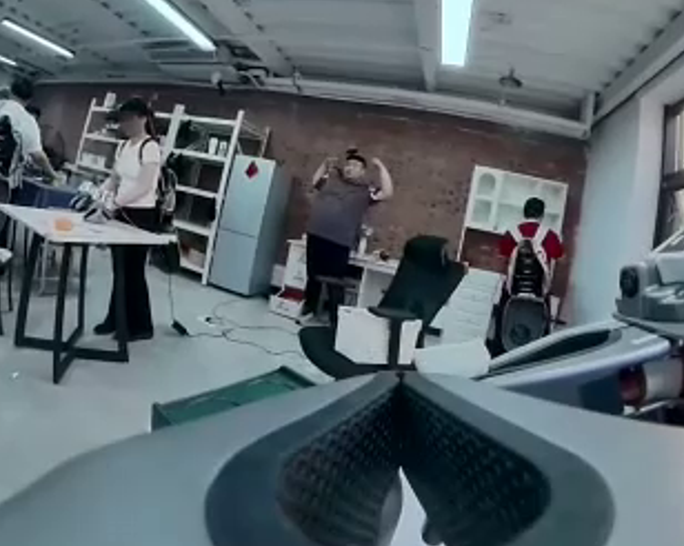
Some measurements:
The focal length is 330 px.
Operator: Depth estimate for the spot at pixel column 529, row 54, please.
A. 3.2 m
B. 2.3 m
Robot: B
Operator: Depth estimate for the spot at pixel column 522, row 49, please.
A. 10.2 m
B. 6.2 m
C. 2.2 m
D. 3.7 m
Robot: C
Operator: Depth estimate for the spot at pixel column 349, row 291, please.
A. 3.4 m
B. 5.6 m
Robot: A
Operator: Depth estimate for the spot at pixel column 178, row 320, please.
A. 1.2 m
B. 2.6 m
Robot: B
Operator: Depth estimate for the spot at pixel column 340, row 81, please.
A. 2.5 m
B. 8.0 m
C. 5.5 m
D. 3.7 m
Robot: D
Operator: Depth estimate for the spot at pixel column 189, row 7, please.
A. 2.6 m
B. 0.8 m
C. 1.5 m
Robot: A
Operator: What's the camera depth reading for the spot at pixel column 400, row 220?
A. 3.6 m
B. 0.8 m
C. 1.7 m
D. 0.4 m
Robot: A
